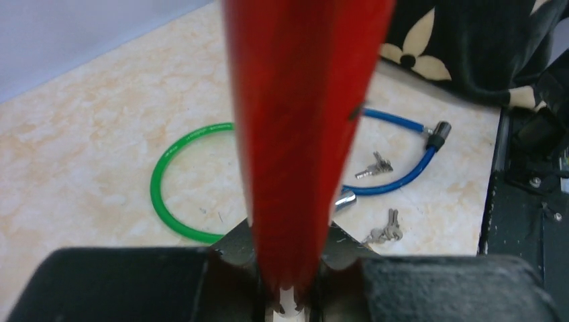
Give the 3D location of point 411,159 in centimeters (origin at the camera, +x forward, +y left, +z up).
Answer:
(43.8, -18.5, 0.2)

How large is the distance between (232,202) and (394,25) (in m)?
0.43

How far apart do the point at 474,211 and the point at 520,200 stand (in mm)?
73

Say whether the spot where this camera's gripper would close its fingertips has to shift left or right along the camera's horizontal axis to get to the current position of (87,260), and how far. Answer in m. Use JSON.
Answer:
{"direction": "left", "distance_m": 0.024}

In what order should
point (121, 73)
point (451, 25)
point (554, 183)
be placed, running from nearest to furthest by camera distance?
point (554, 183), point (451, 25), point (121, 73)

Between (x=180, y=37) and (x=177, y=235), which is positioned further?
(x=180, y=37)

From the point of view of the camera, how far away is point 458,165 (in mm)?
436

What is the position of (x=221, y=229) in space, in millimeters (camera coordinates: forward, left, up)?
(345, 80, -82)

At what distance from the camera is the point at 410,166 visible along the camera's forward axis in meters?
0.43

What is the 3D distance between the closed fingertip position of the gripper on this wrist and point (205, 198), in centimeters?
24.7

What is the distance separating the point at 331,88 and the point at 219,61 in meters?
0.57

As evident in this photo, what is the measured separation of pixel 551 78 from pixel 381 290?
50.9 cm

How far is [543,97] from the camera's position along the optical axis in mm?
401

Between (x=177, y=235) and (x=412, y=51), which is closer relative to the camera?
(x=177, y=235)

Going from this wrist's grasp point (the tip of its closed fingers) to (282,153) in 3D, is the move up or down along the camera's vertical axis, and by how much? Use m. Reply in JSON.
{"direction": "up", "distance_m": 0.021}

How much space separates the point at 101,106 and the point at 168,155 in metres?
0.17

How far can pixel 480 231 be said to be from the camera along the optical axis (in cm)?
36.7

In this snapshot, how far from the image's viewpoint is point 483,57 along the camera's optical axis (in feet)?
1.60

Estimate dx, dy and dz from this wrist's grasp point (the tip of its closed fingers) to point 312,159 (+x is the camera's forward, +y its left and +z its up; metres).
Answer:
(-0.094, -0.004, 0.020)

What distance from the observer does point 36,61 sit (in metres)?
0.50

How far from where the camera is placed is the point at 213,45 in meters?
0.61

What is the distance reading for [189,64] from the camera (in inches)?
21.98

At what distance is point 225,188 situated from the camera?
38.3cm

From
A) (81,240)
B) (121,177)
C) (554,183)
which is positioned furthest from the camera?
(554,183)

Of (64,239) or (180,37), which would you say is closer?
(64,239)

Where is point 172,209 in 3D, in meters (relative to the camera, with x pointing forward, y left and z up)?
(0.357, 0.145, -0.060)

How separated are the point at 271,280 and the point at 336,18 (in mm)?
64
